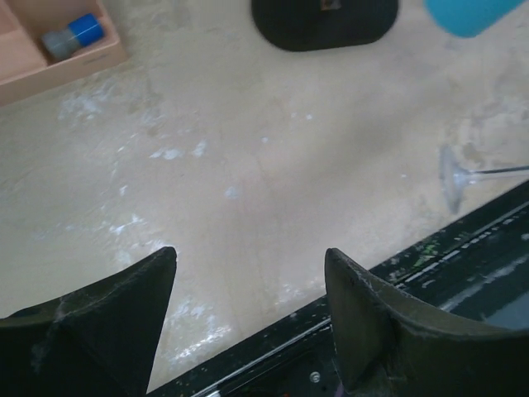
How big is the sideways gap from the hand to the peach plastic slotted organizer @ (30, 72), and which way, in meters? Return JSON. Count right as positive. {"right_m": -0.251}
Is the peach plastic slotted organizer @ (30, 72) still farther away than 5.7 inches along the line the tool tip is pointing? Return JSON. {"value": true}
